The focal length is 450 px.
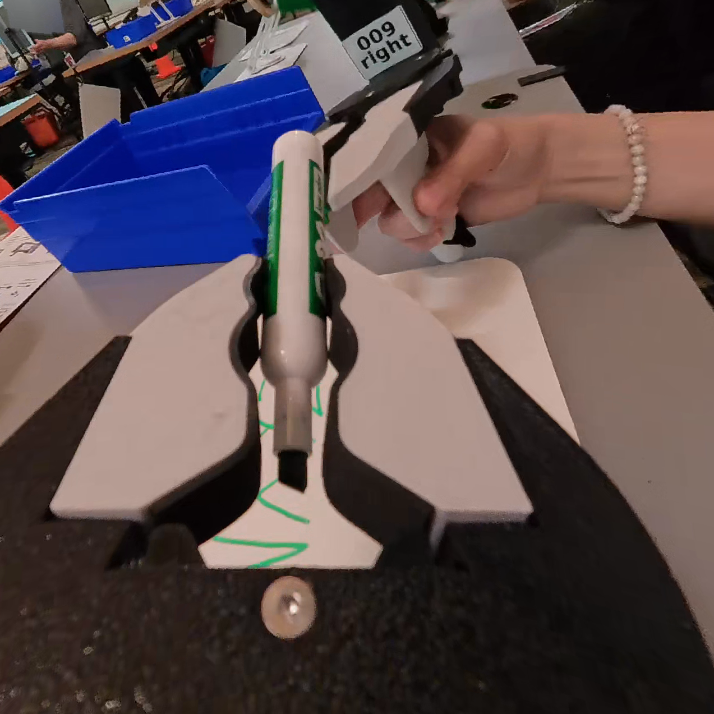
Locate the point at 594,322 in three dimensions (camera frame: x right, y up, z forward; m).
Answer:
(0.124, 0.022, 0.267)

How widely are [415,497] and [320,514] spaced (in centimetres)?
17.1

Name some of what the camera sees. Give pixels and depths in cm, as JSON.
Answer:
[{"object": "green marker", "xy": [293, 254], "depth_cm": 12.0}]

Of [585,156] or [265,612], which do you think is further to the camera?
[585,156]

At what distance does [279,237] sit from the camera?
0.125 m

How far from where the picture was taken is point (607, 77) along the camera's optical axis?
0.844 metres

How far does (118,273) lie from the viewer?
44.6 centimetres

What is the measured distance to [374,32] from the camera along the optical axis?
0.248 metres

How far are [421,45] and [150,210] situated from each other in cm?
25.1

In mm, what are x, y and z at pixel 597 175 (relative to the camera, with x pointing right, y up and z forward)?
(138, 110, 279)

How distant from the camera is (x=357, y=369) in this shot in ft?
0.286

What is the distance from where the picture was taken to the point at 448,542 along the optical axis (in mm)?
68

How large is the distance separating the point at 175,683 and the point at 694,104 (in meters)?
1.126

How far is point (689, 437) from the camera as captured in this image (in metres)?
0.218

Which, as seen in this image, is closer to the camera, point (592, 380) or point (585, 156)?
point (592, 380)

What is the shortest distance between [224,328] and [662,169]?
11.50 inches

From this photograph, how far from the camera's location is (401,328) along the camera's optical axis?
0.323 ft

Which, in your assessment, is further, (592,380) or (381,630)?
(592,380)
